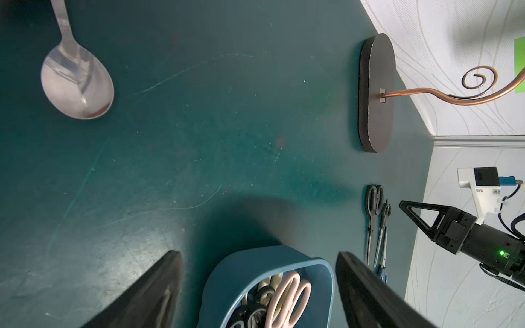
Right now, the metal spoon near x=77, y=83 is 6.1 inches from the gripper tips.
